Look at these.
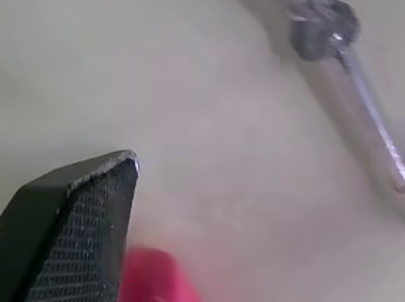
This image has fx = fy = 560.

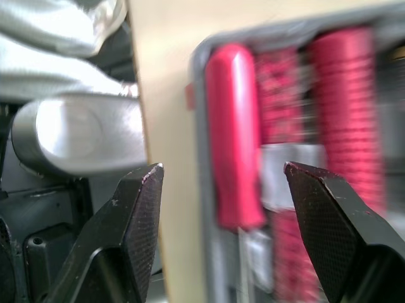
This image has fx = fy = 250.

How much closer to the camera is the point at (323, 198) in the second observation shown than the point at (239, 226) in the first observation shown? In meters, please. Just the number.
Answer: 0.049
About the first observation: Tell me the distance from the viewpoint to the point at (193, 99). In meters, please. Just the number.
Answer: 0.106
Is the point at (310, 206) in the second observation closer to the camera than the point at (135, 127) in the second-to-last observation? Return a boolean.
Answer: True
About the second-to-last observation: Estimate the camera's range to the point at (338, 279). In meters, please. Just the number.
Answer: 0.129
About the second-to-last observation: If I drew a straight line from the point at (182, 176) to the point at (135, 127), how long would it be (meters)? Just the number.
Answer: 0.014
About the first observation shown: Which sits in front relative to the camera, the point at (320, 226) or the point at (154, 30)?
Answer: point at (154, 30)
